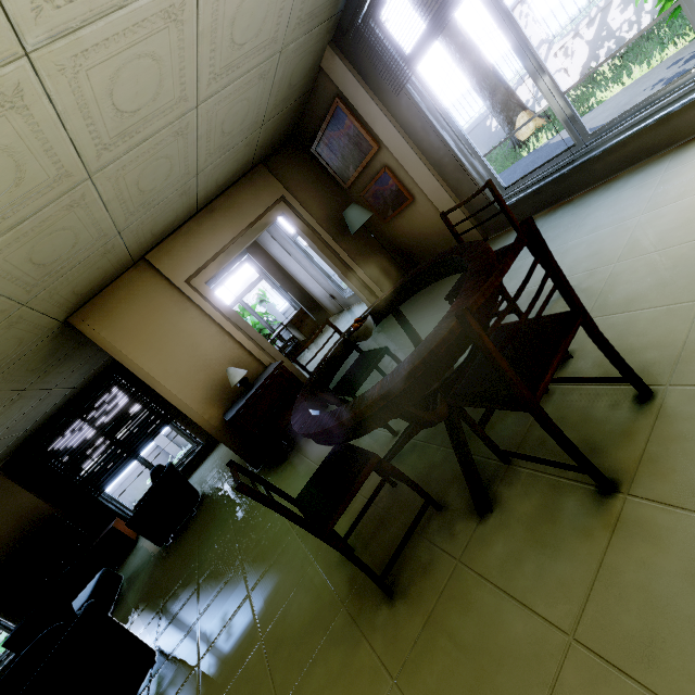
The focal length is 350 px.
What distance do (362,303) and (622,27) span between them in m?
7.96

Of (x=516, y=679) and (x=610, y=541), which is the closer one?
(x=516, y=679)

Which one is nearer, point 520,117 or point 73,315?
point 73,315

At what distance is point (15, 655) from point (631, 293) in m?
10.6

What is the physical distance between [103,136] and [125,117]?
18cm

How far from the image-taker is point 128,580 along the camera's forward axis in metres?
5.25

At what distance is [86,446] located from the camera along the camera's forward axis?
6.97m

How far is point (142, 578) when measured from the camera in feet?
15.7

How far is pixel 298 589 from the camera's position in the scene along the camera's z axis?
2.17 m

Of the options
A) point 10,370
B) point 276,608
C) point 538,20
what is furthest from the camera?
point 538,20

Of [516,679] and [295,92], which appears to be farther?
[295,92]

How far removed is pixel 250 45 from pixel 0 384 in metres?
4.29

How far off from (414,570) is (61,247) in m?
3.39

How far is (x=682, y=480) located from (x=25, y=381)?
19.7ft

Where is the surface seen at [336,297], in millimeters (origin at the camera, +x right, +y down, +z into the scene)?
(-274, -1214, 8352)

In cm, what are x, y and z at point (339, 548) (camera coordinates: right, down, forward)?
(-4, 90, 154)

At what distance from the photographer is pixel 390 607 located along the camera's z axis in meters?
1.59

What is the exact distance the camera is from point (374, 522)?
209 cm

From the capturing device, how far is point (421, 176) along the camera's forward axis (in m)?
4.23

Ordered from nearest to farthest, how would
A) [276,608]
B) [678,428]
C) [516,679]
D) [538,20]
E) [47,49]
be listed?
[516,679] → [678,428] → [47,49] → [276,608] → [538,20]

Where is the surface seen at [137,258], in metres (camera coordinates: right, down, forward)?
(-2.49, -1.05, 4.12)

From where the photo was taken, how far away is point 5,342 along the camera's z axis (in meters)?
3.24

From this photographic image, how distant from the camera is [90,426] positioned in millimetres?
7066
